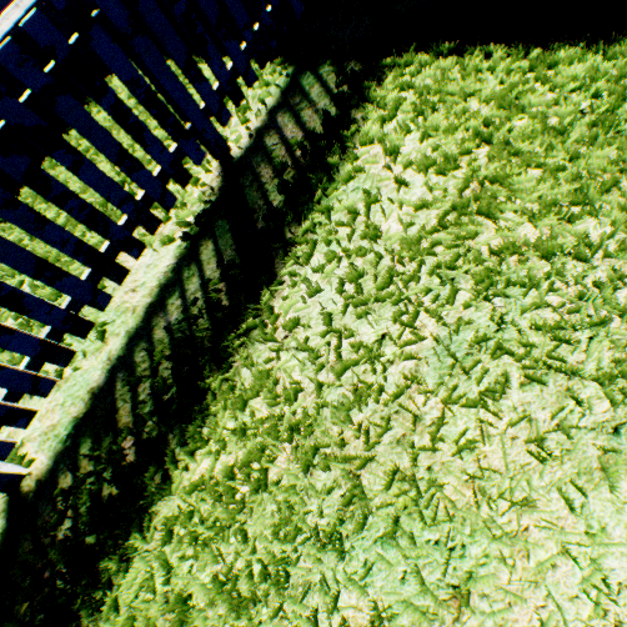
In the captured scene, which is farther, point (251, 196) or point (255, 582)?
point (251, 196)

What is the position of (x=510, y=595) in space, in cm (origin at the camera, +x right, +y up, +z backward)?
(69, -98, -145)

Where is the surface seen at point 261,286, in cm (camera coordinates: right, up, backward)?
(-32, 17, -244)

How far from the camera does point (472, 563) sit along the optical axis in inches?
61.3

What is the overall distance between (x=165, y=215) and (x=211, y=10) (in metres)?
1.44

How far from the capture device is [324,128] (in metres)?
2.77

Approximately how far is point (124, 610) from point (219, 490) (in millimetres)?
720

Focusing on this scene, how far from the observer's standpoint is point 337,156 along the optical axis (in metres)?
2.54

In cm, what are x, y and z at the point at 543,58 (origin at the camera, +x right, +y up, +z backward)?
(137, 152, -228)

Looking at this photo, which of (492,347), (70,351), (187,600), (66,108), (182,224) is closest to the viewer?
(492,347)

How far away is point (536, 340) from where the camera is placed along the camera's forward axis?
176 centimetres

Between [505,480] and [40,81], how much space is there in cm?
286

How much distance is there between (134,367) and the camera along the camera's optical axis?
8.59 feet

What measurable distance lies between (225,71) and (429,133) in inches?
62.6

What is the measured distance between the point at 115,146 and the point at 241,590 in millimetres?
2480

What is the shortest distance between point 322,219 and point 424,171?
650mm

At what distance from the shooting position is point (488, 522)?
1552mm

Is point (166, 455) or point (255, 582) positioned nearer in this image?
point (255, 582)

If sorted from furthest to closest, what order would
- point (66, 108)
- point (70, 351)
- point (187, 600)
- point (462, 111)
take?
1. point (70, 351)
2. point (462, 111)
3. point (66, 108)
4. point (187, 600)

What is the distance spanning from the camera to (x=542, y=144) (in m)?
2.05

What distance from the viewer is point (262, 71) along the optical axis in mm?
3415

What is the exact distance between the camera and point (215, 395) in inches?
89.5
